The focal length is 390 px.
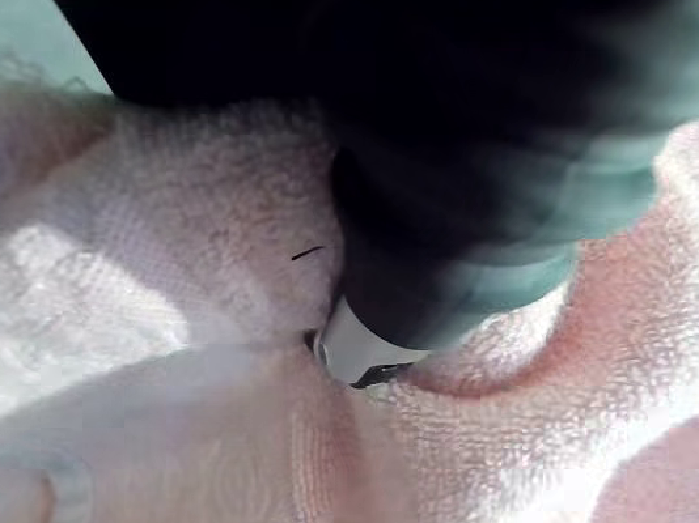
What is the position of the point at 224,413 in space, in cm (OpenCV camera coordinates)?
(-3.7, 4.5, 11.3)

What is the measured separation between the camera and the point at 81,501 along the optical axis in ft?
0.387

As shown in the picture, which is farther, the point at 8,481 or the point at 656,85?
the point at 8,481

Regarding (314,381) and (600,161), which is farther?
(314,381)

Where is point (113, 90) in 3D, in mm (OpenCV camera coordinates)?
(-57, -41, 98)

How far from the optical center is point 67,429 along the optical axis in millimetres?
121

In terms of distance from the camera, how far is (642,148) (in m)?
0.065

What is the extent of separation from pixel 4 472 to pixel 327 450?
10.9 centimetres

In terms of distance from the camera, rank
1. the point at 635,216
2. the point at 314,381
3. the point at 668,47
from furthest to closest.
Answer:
the point at 314,381 > the point at 635,216 > the point at 668,47

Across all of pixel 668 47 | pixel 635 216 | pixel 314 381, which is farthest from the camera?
pixel 314 381

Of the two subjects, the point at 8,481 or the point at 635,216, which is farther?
the point at 8,481

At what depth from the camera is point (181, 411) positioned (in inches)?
4.58

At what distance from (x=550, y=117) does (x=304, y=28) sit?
0.048 meters

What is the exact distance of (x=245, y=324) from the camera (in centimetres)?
10.5

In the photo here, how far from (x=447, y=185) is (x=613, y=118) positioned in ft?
0.079

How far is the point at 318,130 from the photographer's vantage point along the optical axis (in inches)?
3.46

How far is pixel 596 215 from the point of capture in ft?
0.241

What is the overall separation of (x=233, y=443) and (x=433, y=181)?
3.64 inches

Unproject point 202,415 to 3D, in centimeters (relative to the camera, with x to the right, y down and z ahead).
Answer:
(-4.4, 4.6, 11.4)

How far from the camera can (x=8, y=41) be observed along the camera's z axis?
0.377ft

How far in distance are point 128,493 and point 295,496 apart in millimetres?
52

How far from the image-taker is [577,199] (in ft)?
0.232
